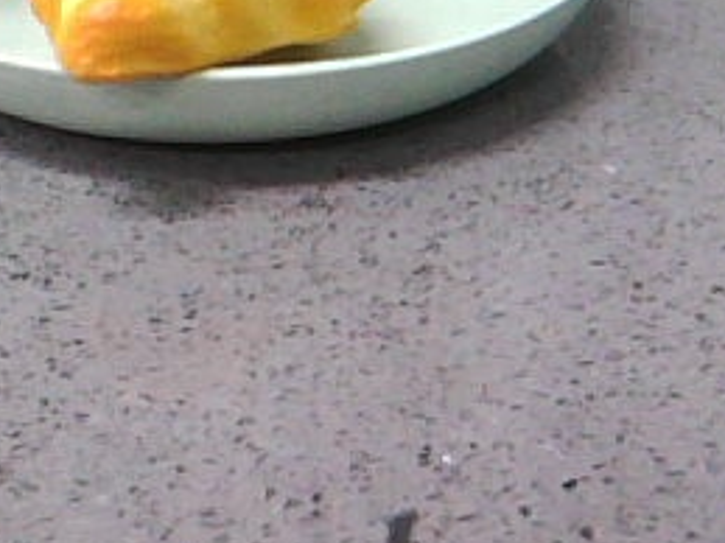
Straight-line distance, the spot at (x=300, y=340) to the spot at (x=516, y=387) (centimetres)? Roughly 4.1 cm
Say whether the spot at (x=443, y=379) is located less than 10 cm from the camera that shot this. Write 1 for yes and 0 for no. 0
Can you tell how far the spot at (x=429, y=132) is from the camera (centimetres)? Roughly 32.3 cm
Give me the depth of the spot at (x=132, y=298). I need it in centimetres. Roughly 26.3 cm
Range to the spot at (x=575, y=295) (centimetres)? Roughly 26.2 cm
Between the spot at (x=580, y=256) and the spot at (x=575, y=295), how far is it (centimetres)? Roughly 1.4 cm
From where this photo was taken, how far away is the spot at (x=580, y=256) (centimetres)? Roughly 27.4 cm
